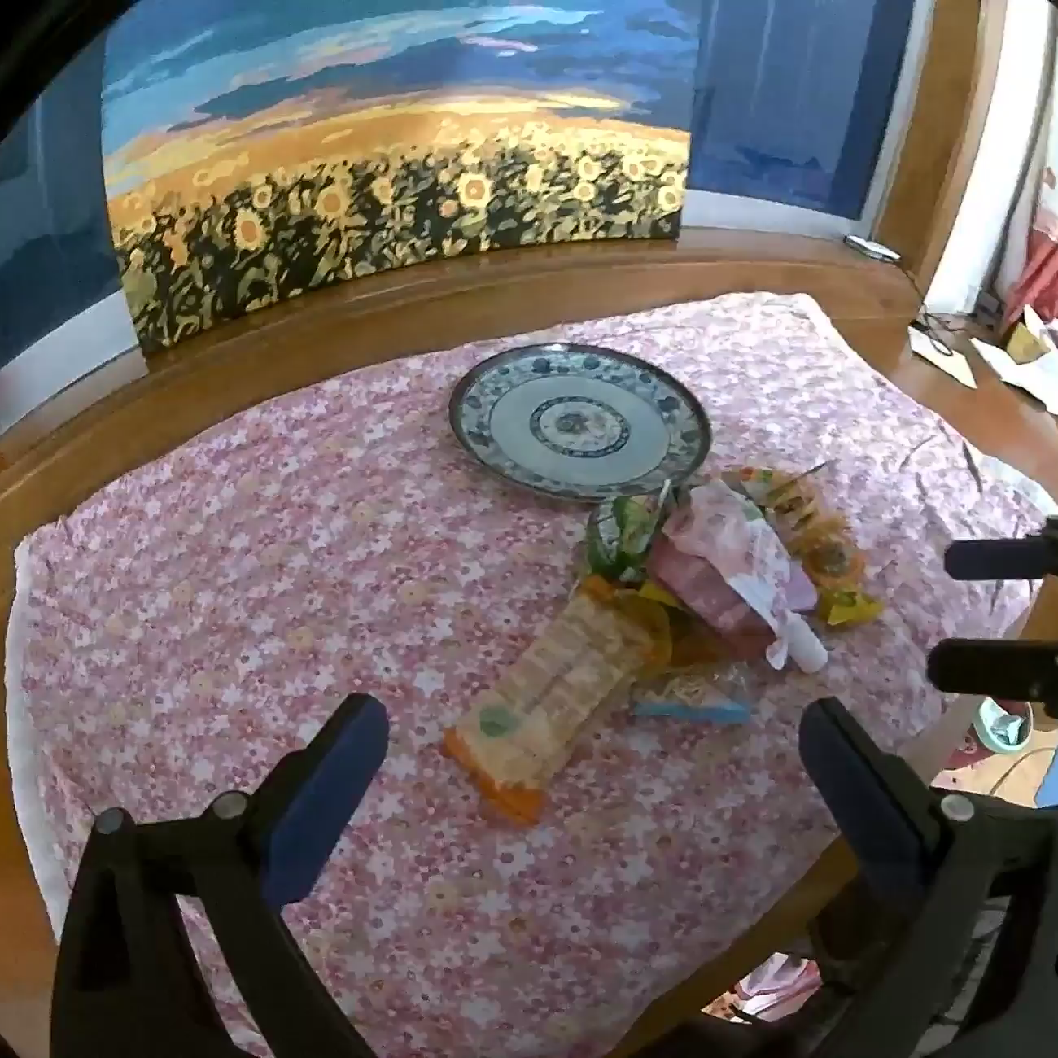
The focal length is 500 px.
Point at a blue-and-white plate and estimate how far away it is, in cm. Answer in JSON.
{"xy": [592, 424], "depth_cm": 33.7}
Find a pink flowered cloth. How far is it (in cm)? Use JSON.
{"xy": [320, 548], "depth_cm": 24.6}
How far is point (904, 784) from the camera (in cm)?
6.9
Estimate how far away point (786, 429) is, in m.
0.360
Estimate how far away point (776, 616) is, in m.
0.187
